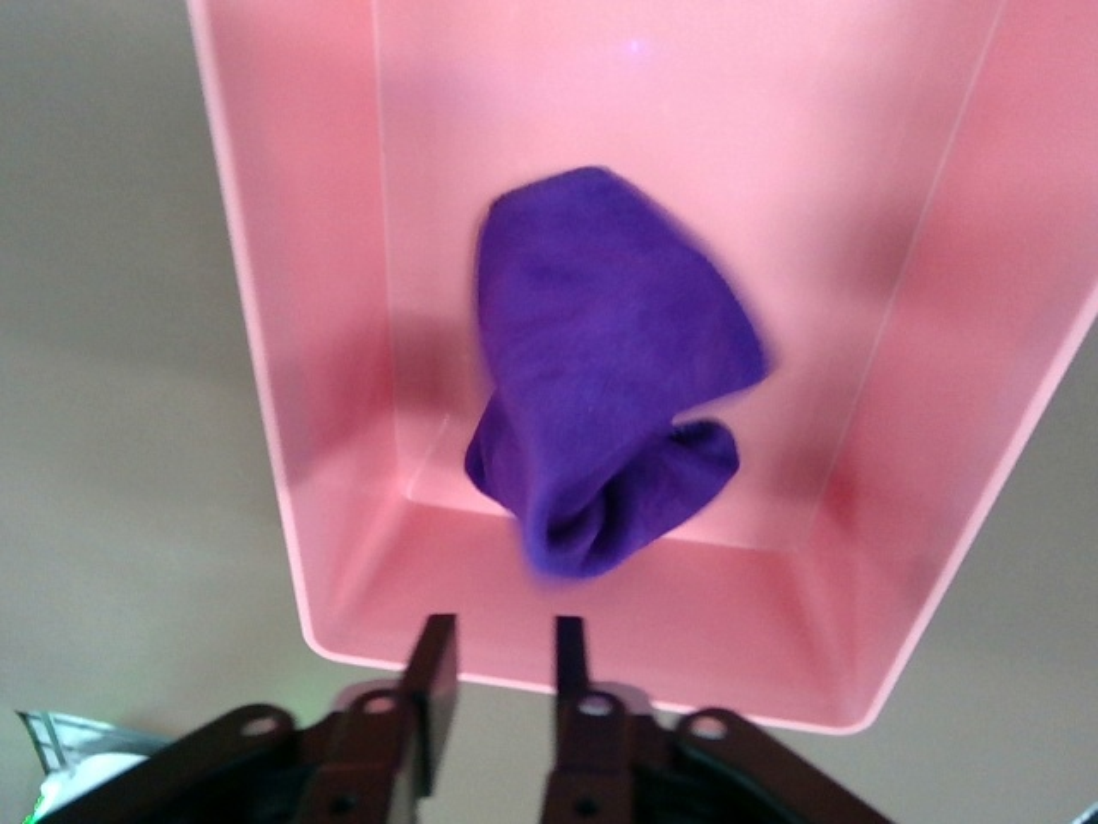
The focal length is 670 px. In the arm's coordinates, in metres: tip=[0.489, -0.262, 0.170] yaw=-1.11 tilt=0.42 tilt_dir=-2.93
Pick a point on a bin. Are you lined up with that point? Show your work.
Bin: pixel (328, 567)
Spot straight below the gripper: (551, 433)
Gap right in the picture ≈ -0.098 m
Gap up in the picture ≈ -0.069 m
Picture right, in the arm's axes = (cos(yaw), sin(yaw)) = (cos(-1.11), sin(-1.11)) = (0.445, -0.896)
Picture up, in the arm's axes = (-sin(yaw), cos(yaw)) = (0.896, 0.445)
Move = gap right · picture right + gap up · picture up = -0.098 · (0.445, -0.896) + (-0.069) · (0.896, 0.445) = (-0.105, 0.057) m
New position = tip + move = (0.489, -0.262) + (-0.105, 0.057) = (0.384, -0.205) m
Length of the move = √((-0.105)² + 0.057²) = 0.119 m
Lined up (within 0.02 m)? 0.119 ≥ 0.02, so no
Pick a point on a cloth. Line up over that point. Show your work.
Cloth: pixel (601, 393)
Spot straight below the gripper: (551, 433)
Gap right in the picture ≈ 0.019 m
Gap up in the picture ≈ 0.013 m
Picture right, in the arm's axes = (cos(yaw), sin(yaw)) = (cos(-1.11), sin(-1.11)) = (0.445, -0.896)
Picture up, in the arm's axes = (-sin(yaw), cos(yaw)) = (0.896, 0.445)
Move = gap right · picture right + gap up · picture up = 0.019 · (0.445, -0.896) + 0.013 · (0.896, 0.445) = (0.020, -0.011) m
New position = tip + move = (0.489, -0.262) + (0.020, -0.011) = (0.509, -0.273) m
Length of the move = √(0.020² + (-0.011)²) = 0.023 m
Already lined up (within 0.02 m)? 0.023 ≥ 0.02, so no
